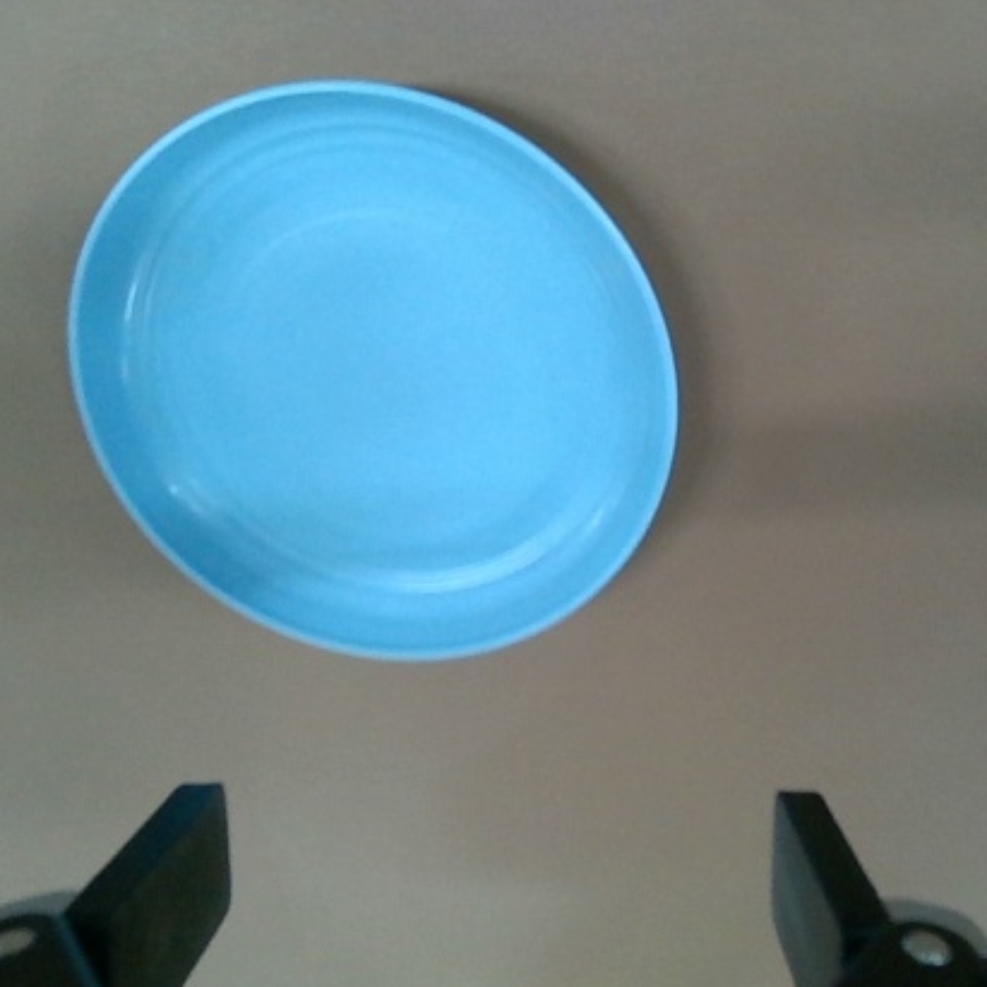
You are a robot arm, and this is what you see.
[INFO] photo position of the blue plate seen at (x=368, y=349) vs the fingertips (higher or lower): higher
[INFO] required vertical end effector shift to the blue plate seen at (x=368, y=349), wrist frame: up 84mm
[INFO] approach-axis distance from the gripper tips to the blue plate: 160mm
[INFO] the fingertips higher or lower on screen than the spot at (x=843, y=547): lower
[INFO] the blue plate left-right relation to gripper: left
